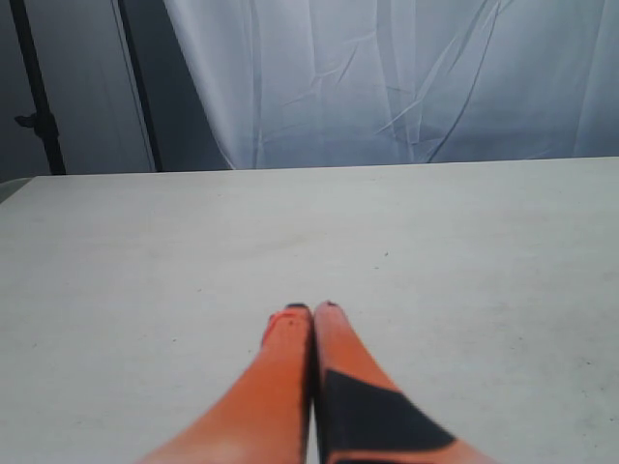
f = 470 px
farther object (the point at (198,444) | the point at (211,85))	the point at (211,85)
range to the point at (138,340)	0.391 meters
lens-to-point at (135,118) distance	1.039 meters
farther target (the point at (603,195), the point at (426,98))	the point at (426,98)
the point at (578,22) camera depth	0.676 meters
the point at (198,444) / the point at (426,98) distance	0.730 meters
